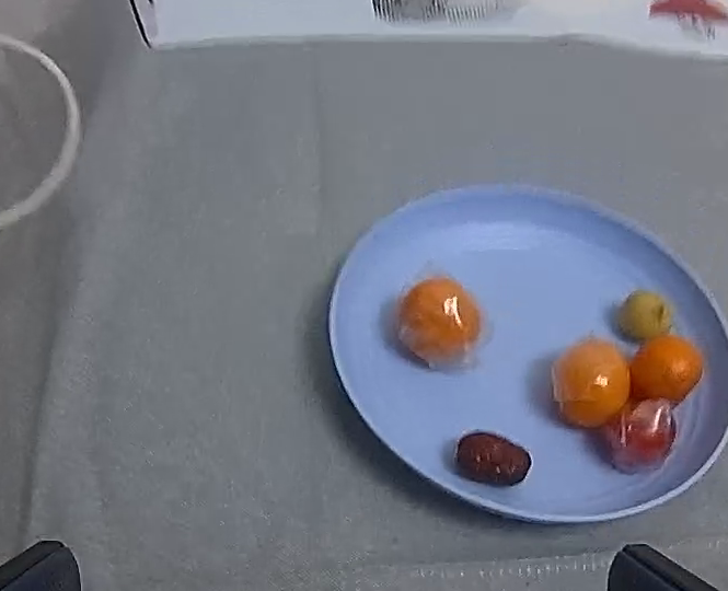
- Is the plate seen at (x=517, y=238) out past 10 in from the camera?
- Yes.
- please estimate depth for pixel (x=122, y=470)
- 13.3 in.
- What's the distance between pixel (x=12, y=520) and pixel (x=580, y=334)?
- 10.8 in.
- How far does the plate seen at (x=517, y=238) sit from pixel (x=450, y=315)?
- 3.5 in.
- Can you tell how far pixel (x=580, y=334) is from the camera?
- 15.5 in.
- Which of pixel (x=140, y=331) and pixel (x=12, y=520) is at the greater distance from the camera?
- Pixel (x=140, y=331).
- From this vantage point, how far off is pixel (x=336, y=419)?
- 14.2 in.
